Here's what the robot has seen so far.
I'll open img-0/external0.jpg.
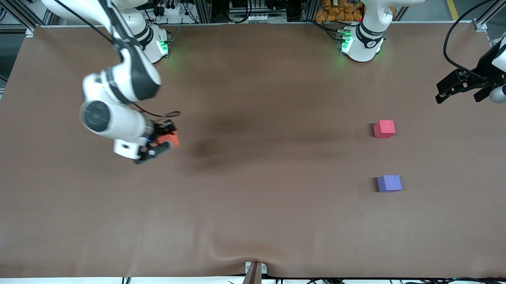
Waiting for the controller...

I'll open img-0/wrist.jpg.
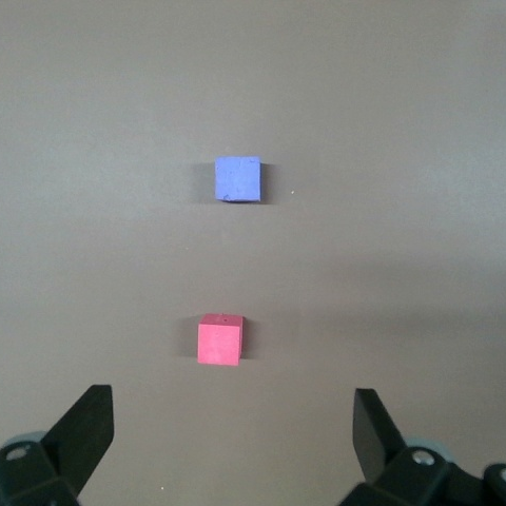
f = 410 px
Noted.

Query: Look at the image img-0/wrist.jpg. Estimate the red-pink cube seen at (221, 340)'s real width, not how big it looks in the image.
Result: It's about 6.5 cm across.
